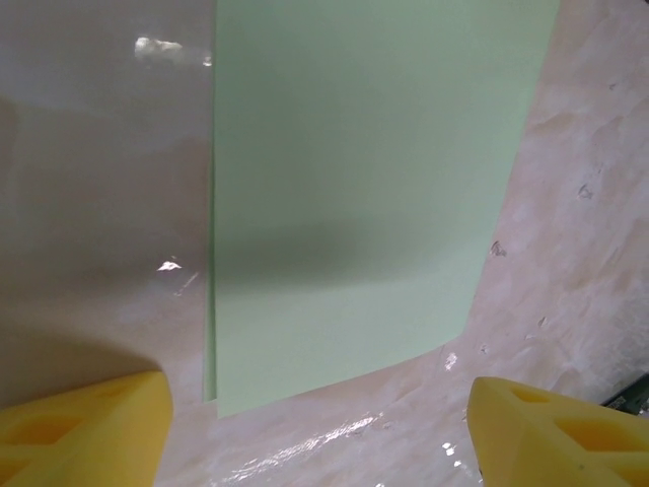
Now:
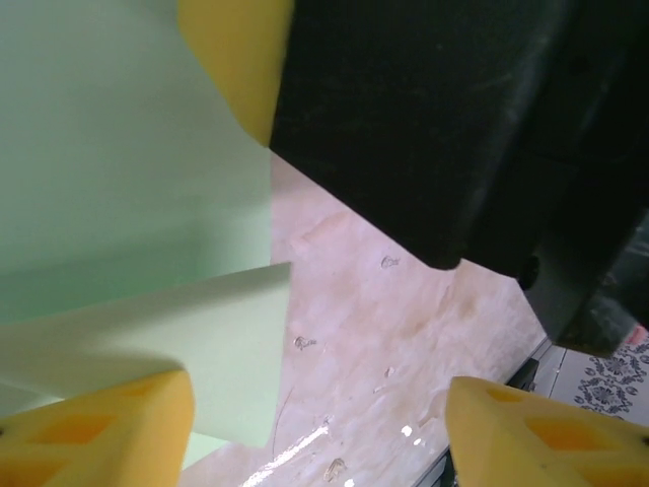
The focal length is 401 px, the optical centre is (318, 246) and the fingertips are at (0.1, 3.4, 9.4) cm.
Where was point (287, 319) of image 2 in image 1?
[499, 213]
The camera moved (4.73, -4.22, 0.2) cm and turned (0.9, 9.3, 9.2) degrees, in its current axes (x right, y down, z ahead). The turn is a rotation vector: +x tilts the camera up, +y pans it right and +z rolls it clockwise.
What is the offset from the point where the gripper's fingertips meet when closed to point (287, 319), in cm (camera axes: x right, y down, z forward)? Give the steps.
Match in image 1: (499, 213)
Lens distortion: small
Without the rotation = (499, 213) rotated by (-0.9, -9.3, -9.2) degrees = (419, 199)
Disparity in x = 419 - 287 = 132 px
Pixels from centre = 419 - 318 = 101 px
Depth = (focal length · move right - pixels from centre · move ahead) / disparity = (401 · 4.73 - 101 · 0.2) / 132 = (1896.73 - 20.2) / 132 = 1876.53 / 132 = 14.2 cm
Right of the camera = (x - centre x) · depth / focal length = (287 - 318) · 14.2 / 401 = -1.1 cm
Down from the camera = (y - centre y) · depth / focal length = (319 - 246) · 14.2 / 401 = 2.6 cm
From the fingertips = (right, down, depth) - fingertips = (-1.1, 2.6, 14.2) - (0.1, 3.4, 9.4) = (-1.2, -0.8, 4.8) cm
Would closing now pinch that exact spot? no
